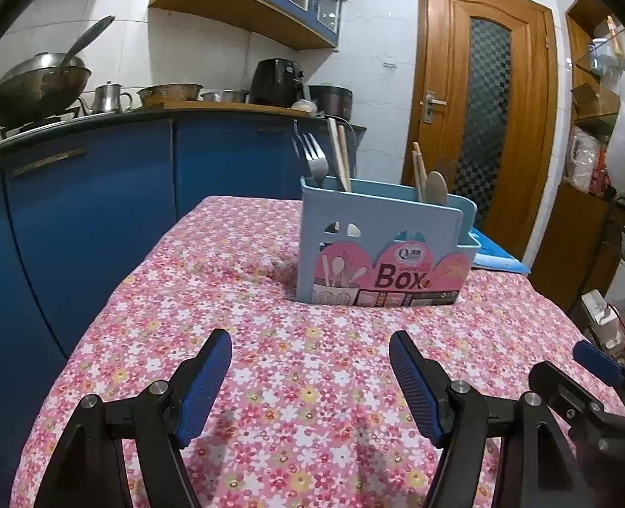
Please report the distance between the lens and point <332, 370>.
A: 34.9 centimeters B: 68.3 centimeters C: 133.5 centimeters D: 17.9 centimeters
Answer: D
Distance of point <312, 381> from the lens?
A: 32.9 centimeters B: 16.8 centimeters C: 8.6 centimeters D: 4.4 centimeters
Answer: B
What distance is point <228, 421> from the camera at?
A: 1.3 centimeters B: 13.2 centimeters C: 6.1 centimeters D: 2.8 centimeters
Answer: B
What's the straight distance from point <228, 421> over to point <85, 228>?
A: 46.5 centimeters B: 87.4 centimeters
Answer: A
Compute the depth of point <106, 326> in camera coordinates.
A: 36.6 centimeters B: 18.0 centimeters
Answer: B
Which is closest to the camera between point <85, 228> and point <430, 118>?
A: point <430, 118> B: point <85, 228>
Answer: B
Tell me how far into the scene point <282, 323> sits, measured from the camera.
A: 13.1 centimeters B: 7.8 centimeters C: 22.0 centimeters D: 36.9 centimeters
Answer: C
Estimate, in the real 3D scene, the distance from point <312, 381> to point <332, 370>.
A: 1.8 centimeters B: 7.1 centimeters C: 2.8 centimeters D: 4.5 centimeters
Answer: A
